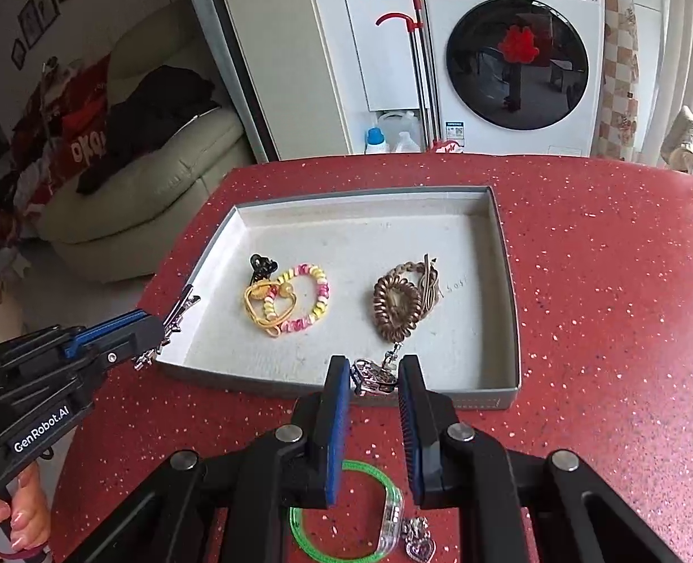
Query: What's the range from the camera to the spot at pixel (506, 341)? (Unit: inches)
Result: ~8.9 in
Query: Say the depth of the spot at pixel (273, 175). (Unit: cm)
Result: ~49.3 cm
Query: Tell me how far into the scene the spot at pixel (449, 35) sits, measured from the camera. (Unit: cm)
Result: ~86.5 cm
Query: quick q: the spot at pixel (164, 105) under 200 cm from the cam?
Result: yes
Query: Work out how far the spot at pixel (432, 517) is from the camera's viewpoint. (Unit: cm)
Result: ~17.4 cm
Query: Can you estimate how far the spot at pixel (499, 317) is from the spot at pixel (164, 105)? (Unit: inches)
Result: ~49.5 in
